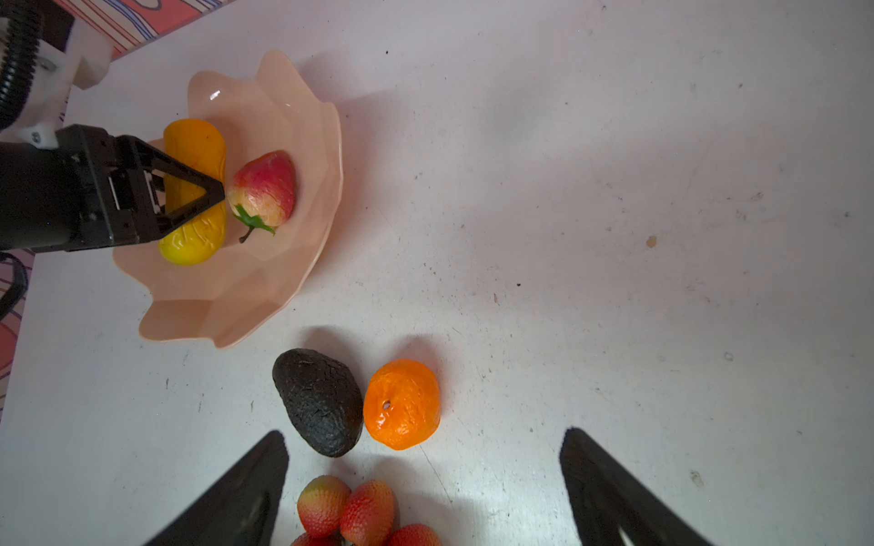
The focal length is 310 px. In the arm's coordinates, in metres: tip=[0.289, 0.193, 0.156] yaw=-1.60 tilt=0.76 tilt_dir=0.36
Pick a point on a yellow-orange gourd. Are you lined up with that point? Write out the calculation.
Yellow-orange gourd: at (194, 237)
Where the gripper would land if lowered straight down: (487, 386)
Offset right in the picture ≈ -0.230 m
Offset up in the picture ≈ 0.113 m
Picture right, in the arm's axes = (cos(yaw), sin(yaw)) = (cos(-1.60), sin(-1.60)) = (-0.029, -1.000)
Picture up, in the arm's axes = (-sin(yaw), cos(yaw)) = (1.000, -0.029)
Move = offset right × picture right + offset up × picture up = -0.230 × (-0.029, -1.000) + 0.113 × (1.000, -0.029) = (0.120, 0.227) m
Target = tip + move = (0.289, 0.193) + (0.120, 0.227) = (0.409, 0.420) m
Distance to move = √(0.120² + 0.227²) = 0.257 m
Lined up (within 0.02 m)? 0.257 ≥ 0.02, so no
